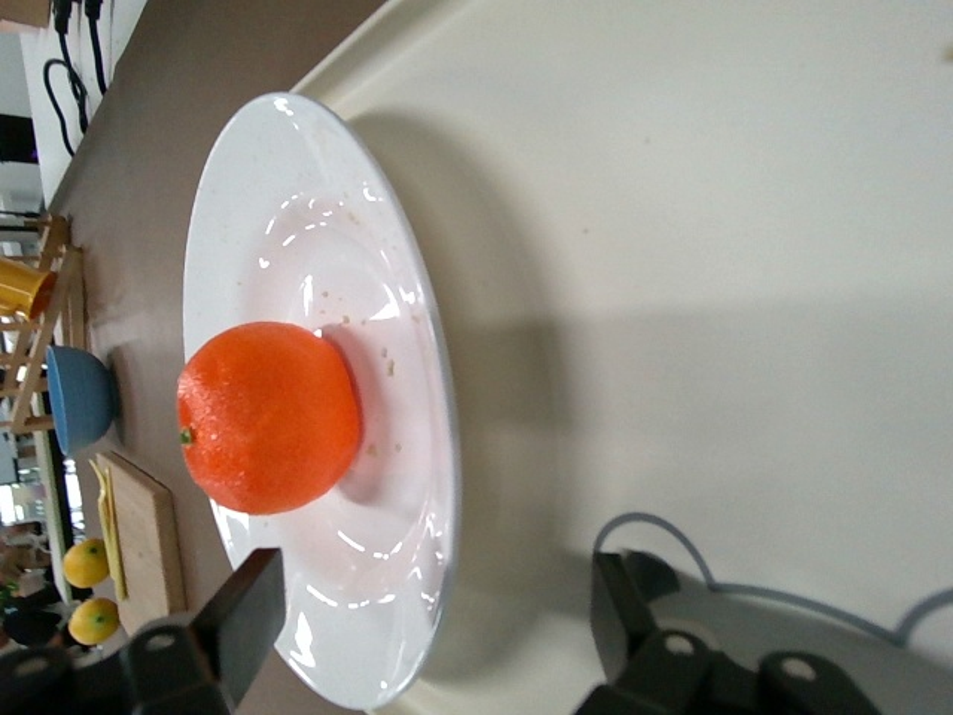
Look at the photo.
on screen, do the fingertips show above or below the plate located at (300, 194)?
In the 2D image, the fingertips are below the plate located at (300, 194).
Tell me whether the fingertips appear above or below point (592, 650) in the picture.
The fingertips appear above point (592, 650) in the picture.
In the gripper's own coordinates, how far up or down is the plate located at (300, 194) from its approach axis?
It's 11.6 centimeters up in the gripper's frame.
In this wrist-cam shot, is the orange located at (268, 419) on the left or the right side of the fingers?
Left, as far as I can tell.
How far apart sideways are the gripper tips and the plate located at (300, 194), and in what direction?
Just about 5.7 centimeters to the left.
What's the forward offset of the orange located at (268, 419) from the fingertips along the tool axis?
3.4 centimeters in the pointing direction.
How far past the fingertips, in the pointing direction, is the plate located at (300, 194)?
The plate located at (300, 194) is 7.0 centimeters ahead.
